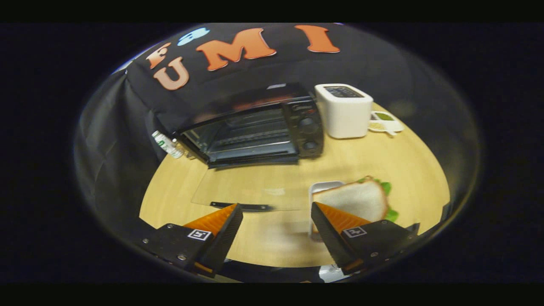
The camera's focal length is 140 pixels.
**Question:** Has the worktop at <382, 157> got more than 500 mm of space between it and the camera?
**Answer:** no

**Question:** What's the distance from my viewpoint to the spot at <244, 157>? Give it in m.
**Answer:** About 0.387 m.

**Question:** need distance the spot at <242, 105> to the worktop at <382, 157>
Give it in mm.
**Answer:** 374 mm or so.

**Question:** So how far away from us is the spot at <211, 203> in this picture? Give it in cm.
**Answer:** Somewhere near 34.7 cm.

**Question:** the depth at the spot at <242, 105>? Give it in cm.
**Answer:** Around 27.6 cm.

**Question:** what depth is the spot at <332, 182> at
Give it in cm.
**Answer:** Maybe 24.7 cm.

